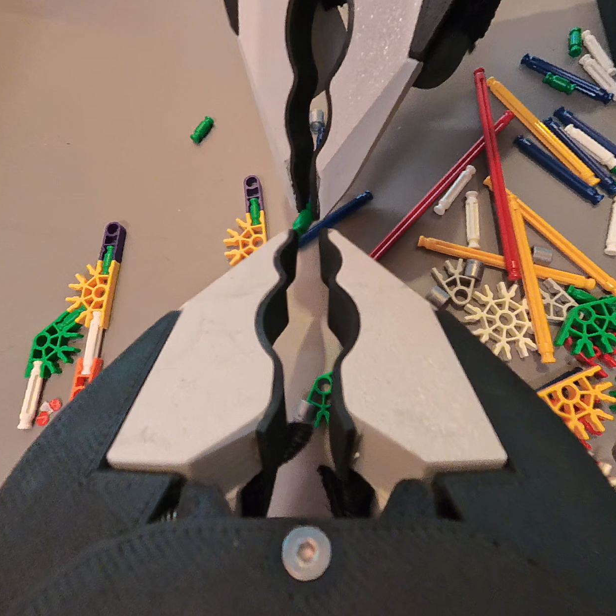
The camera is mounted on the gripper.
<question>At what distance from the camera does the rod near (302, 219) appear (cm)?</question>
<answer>approx. 15.3 cm</answer>
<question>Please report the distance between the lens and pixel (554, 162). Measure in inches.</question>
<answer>approx. 8.3 in</answer>
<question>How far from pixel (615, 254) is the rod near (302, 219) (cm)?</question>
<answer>approx. 16.4 cm</answer>
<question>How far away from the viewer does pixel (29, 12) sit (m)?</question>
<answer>approx. 0.282 m</answer>
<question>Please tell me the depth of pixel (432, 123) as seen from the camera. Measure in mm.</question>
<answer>approx. 229 mm</answer>
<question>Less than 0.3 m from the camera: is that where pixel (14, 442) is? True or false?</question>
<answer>true</answer>
